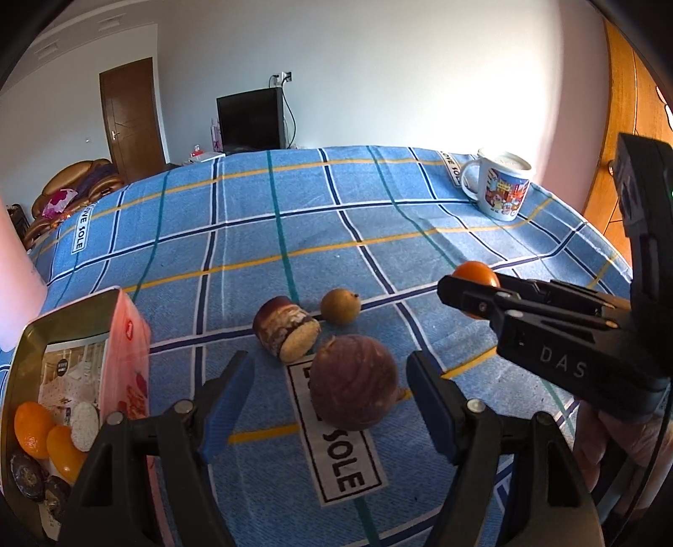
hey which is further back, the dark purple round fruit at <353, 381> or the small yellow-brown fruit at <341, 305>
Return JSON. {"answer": "small yellow-brown fruit"}
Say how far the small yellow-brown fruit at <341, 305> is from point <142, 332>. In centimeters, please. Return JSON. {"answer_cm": 15.3}
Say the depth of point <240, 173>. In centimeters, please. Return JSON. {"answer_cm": 30.7}
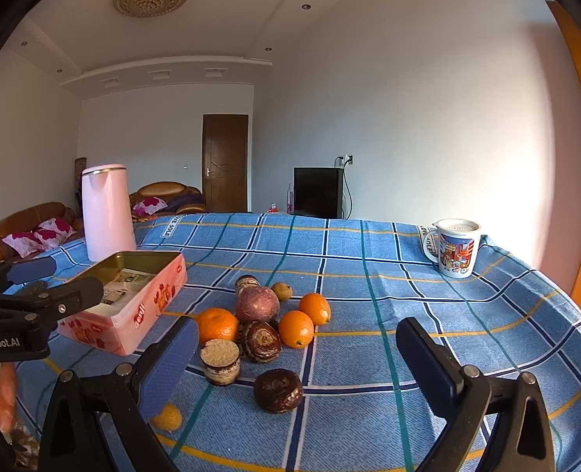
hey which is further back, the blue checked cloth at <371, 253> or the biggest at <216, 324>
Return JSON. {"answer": "blue checked cloth"}
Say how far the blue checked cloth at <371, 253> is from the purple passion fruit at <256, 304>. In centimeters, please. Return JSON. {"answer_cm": 30.6}
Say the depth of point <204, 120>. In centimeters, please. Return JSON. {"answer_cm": 394.5}
